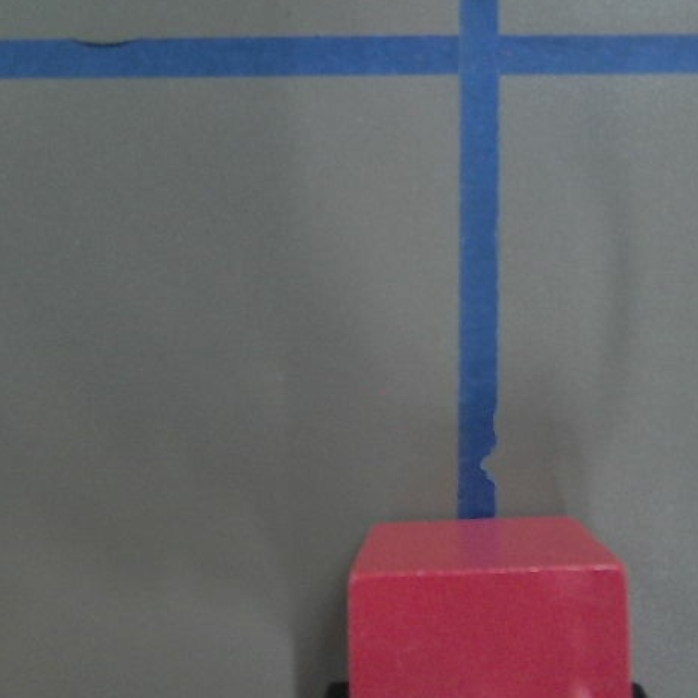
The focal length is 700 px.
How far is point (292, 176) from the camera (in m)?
0.180
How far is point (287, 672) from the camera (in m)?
0.182
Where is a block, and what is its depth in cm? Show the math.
Position in the image: (486, 607)
Edge pixels: (349, 607), (625, 607)
Span in the image = 625 - 349 = 276 px
Actual span: about 5.2 cm
Distance from the camera = focal length * actual span / span in the image = 700 * 5.2 / 276 = 13.2 cm
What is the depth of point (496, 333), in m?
0.180
